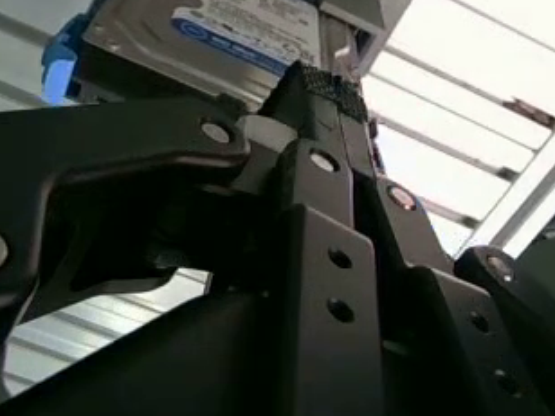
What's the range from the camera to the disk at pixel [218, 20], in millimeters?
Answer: 264 mm
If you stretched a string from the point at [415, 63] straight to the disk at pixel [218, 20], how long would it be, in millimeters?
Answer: 154 mm
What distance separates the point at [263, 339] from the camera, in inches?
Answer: 3.4 in
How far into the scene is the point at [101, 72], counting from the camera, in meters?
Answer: 0.219 m
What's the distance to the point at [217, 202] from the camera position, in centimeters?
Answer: 10.8 cm
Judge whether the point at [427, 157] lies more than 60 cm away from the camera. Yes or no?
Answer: no
